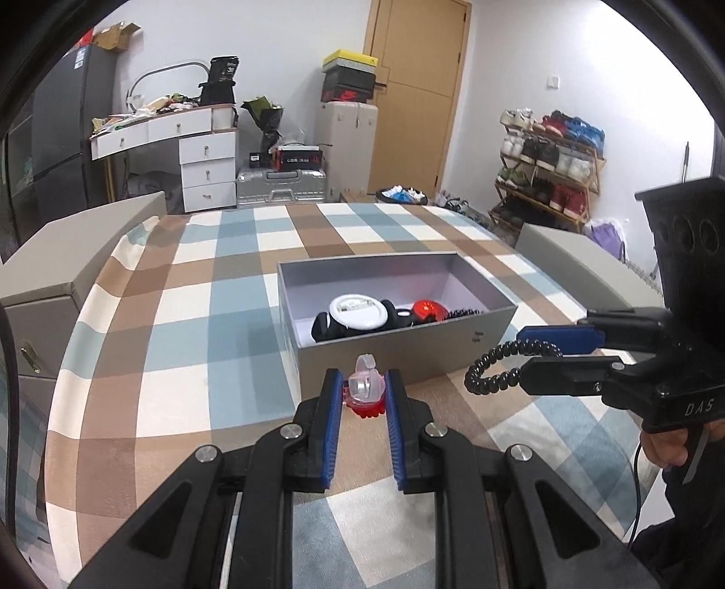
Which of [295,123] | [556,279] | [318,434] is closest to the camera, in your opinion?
[318,434]

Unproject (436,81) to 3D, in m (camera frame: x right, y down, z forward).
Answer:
(0.609, -1.907, 1.687)

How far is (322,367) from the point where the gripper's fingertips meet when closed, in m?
0.04

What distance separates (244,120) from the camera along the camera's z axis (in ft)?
4.80

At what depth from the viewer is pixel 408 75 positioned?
1.61 m

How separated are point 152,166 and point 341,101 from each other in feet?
4.55

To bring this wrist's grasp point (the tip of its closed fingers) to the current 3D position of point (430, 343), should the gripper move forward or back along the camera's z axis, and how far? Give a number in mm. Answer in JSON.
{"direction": "forward", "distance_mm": 60}

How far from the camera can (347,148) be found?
1.44 m

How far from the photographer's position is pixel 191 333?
0.742 ft

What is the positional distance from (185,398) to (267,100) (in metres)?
1.82

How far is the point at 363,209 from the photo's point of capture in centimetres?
55.0

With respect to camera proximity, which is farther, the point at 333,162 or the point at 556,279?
the point at 333,162

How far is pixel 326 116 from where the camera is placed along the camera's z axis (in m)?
1.39

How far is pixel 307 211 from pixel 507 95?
2059mm

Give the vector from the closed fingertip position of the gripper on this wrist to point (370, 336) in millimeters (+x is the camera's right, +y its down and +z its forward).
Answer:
(4, -19, 33)

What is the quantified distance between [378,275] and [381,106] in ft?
7.03

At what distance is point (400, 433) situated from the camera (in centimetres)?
8.0

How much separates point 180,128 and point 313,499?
1.71 meters

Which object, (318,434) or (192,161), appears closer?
(318,434)

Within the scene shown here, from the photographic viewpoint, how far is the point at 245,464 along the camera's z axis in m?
0.07

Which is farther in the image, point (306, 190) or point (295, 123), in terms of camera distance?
point (295, 123)

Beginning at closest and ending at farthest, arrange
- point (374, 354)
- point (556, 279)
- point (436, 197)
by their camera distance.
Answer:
point (374, 354) → point (556, 279) → point (436, 197)

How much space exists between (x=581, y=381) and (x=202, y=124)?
1.73m

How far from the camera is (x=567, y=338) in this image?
0.14 m

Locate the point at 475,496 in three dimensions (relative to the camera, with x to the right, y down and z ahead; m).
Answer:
(0.027, 0.045, 0.052)

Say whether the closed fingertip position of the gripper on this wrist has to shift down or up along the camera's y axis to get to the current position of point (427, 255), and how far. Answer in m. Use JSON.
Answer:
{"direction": "up", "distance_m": 0.088}

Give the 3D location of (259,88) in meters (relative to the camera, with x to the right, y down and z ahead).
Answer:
(-0.714, -1.524, 1.370)
